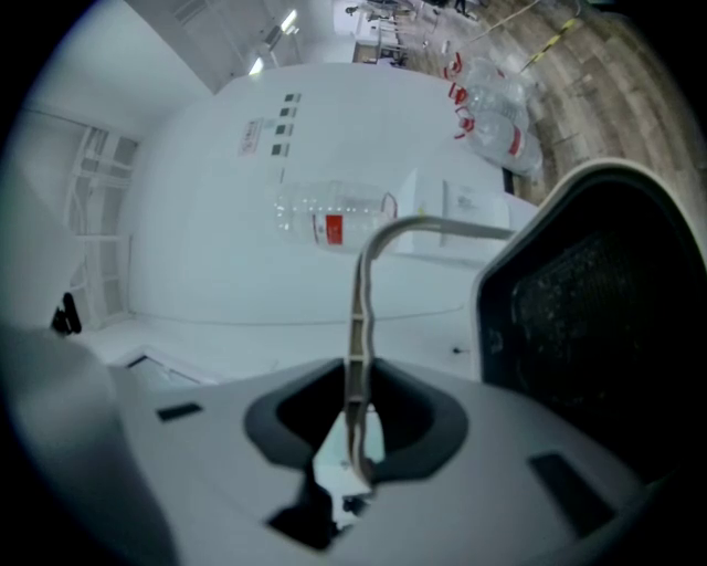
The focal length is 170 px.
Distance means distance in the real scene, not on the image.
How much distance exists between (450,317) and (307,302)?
0.753 metres

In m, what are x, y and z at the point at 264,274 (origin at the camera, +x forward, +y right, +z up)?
(0.771, -0.449, 0.032)

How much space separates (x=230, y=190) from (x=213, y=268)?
1.416ft

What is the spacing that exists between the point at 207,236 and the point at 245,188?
1.133 ft

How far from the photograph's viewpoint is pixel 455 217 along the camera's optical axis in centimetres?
50.0

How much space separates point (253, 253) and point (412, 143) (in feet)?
3.290

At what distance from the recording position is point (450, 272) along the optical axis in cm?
79.3

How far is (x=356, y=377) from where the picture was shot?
102mm

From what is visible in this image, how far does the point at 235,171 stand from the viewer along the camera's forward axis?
698 millimetres

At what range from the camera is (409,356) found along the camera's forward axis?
0.837 meters

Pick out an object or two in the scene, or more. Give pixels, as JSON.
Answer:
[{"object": "thin handle", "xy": [360, 310]}]

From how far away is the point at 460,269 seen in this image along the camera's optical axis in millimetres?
792

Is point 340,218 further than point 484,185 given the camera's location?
No

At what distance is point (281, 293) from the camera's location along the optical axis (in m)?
0.784

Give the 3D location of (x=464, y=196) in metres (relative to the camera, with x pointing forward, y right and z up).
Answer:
(0.477, 0.378, 0.292)

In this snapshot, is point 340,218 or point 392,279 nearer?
point 340,218

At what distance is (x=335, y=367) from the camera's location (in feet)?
0.303
